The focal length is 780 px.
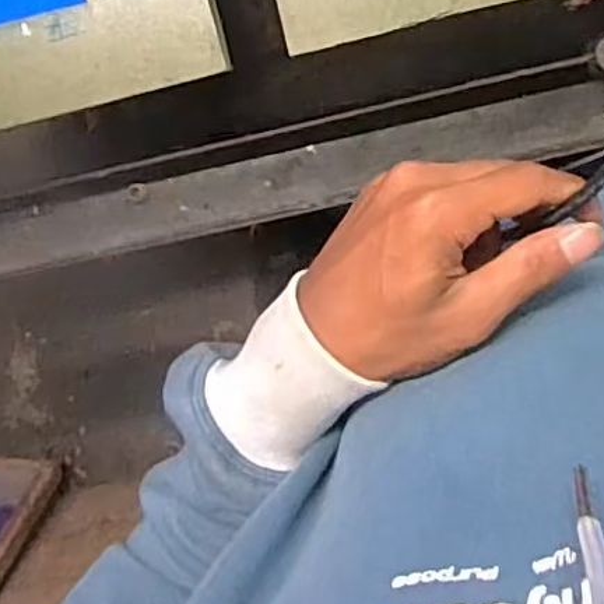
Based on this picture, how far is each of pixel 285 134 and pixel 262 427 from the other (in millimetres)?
285

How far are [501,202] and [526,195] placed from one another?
1.1 cm

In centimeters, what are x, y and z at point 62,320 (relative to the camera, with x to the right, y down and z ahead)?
(-47.3, 2.9, 156.7)

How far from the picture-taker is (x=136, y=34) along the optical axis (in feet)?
1.879

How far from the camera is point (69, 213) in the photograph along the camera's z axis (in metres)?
0.613

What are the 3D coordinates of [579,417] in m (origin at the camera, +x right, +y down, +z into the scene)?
(0.096, 0.038, 0.281)

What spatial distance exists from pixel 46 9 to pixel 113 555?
1.316 ft

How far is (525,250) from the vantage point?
312 mm

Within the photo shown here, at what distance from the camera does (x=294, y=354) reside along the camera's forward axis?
0.331 metres

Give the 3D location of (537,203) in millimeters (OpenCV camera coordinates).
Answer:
(93, -40, 306)

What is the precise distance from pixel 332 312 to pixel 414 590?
0.113m

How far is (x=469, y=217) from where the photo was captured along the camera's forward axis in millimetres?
299

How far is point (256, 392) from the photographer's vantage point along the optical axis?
0.345 metres

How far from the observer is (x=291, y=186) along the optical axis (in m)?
0.594

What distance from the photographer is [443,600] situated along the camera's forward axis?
23.7 centimetres

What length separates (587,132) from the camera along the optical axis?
1.795 ft

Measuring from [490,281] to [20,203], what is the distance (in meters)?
0.425

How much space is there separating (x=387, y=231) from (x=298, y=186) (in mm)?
295
